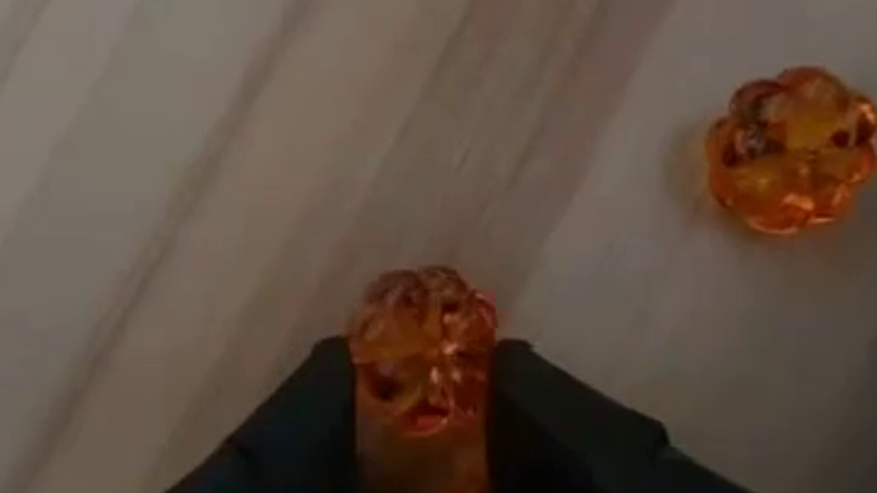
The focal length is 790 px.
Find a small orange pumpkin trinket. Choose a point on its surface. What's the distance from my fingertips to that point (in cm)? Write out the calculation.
Where the fingertips would meet: at (438, 385), depth ≈ 11.0 cm
Small orange pumpkin trinket: at (793, 134), depth ≈ 10.9 cm
Ahead = object depth - fingertip depth = 10.9 - 11.0 = -0.1 cm
Right of the fingertips ≈ 5.0 cm
Down from the fingertips ≈ -3.5 cm
Straight-line distance = √(ahead² + right² + down²) = √((-0.1)² + 5.0² + (-3.5)²) = 6.1 cm
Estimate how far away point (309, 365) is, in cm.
9.4
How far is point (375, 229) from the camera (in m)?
0.119
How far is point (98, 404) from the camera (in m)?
0.118
